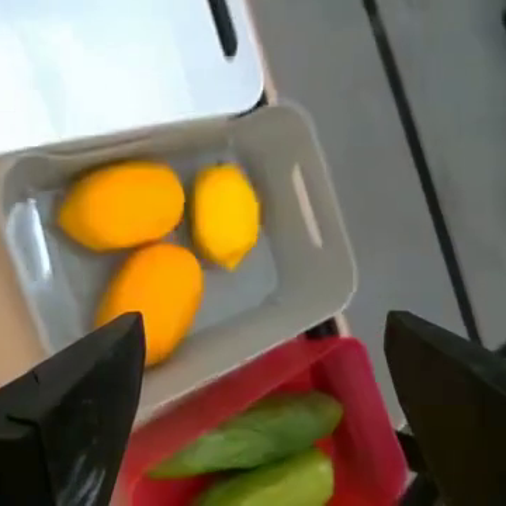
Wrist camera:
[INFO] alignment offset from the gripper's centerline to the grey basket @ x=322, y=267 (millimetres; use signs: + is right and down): (59, 65)
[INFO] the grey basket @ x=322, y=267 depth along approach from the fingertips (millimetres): 203
